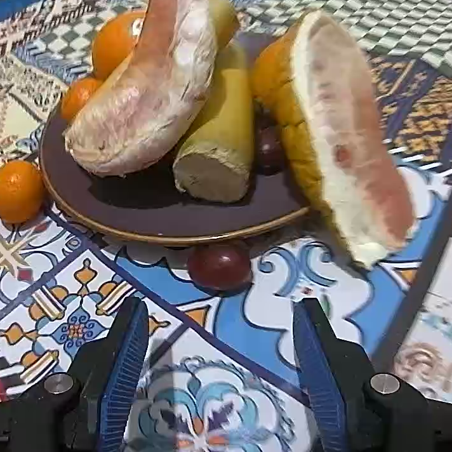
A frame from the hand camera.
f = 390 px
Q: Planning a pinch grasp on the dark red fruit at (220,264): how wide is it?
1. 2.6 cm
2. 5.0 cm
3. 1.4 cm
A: 1.
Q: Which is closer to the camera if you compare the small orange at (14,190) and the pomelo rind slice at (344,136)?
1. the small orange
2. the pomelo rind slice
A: 2.
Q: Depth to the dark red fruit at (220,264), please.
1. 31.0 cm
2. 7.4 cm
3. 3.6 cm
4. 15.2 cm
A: 4.
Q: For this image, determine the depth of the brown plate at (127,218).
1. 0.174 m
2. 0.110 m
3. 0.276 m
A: 1.
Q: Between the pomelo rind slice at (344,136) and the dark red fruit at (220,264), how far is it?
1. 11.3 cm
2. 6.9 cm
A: 2.
